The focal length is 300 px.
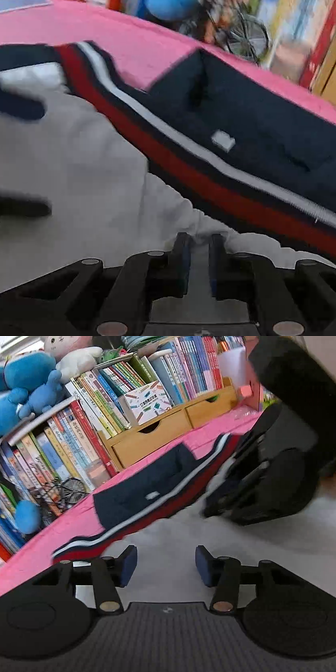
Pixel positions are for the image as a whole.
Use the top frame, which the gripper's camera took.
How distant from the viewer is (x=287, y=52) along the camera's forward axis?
374 millimetres

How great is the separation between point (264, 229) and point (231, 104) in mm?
116

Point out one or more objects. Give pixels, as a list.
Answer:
- grey cloth (67, 159)

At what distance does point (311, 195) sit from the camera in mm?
183

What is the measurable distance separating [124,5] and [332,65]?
361mm

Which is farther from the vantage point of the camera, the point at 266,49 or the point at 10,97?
the point at 266,49

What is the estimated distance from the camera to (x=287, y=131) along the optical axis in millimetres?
222

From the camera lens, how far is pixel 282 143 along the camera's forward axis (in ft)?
0.71

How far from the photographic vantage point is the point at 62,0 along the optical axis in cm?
53.4

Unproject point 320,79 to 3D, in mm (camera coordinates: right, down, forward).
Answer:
(202, -121, 356)

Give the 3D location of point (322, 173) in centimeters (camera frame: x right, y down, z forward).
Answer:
(11.0, 0.4, 19.6)

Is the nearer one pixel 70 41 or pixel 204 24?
pixel 70 41

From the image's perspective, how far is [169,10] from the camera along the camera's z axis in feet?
1.36

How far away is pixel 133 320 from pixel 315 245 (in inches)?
5.49

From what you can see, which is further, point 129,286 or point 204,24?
point 204,24

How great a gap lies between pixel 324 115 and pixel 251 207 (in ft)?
0.76

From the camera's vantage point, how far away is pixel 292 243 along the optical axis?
16.2 cm

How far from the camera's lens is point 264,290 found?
7.2 centimetres
